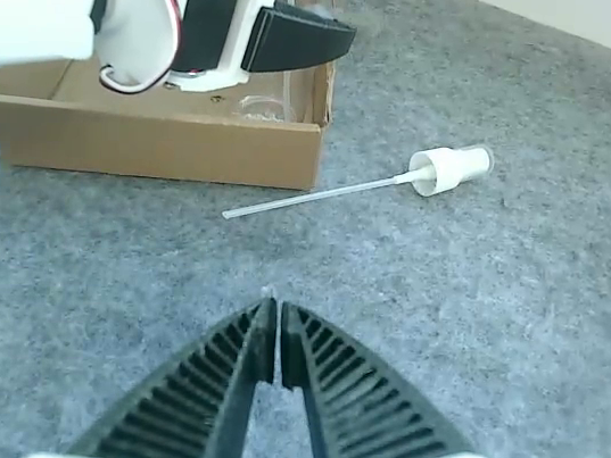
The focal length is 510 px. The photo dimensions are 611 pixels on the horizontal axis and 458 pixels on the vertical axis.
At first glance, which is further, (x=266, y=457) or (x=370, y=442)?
(x=266, y=457)

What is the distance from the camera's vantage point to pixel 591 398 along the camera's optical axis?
0.658 feet

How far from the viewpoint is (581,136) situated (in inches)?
12.06

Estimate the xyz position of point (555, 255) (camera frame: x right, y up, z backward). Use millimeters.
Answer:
(120, -13, -246)

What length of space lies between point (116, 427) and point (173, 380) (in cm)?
1.4

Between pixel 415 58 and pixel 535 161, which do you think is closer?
pixel 535 161

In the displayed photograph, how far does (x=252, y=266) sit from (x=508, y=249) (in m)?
0.123

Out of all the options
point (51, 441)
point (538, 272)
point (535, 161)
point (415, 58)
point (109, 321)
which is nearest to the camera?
point (51, 441)

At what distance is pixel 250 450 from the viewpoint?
179mm

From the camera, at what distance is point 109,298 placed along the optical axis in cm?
21.1

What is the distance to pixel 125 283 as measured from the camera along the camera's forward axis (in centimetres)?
21.6

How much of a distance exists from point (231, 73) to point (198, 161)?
0.071m

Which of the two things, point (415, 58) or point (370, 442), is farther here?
point (415, 58)

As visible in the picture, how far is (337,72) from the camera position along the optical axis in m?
0.329

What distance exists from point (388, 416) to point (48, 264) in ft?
0.591

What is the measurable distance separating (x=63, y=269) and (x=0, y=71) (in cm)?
10.1

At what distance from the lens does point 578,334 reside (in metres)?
0.219

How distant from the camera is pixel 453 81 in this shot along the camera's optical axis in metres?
0.333

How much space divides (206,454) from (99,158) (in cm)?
19.6

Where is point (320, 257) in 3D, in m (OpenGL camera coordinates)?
(0.007, -0.013, -0.233)

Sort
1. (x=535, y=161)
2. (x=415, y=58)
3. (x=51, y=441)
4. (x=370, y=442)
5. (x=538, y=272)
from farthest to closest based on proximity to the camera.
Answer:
(x=415, y=58)
(x=535, y=161)
(x=538, y=272)
(x=51, y=441)
(x=370, y=442)

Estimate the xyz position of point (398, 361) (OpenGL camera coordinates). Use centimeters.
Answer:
(3.7, -5.3, -20.4)

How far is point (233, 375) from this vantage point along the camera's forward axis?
0.327 ft
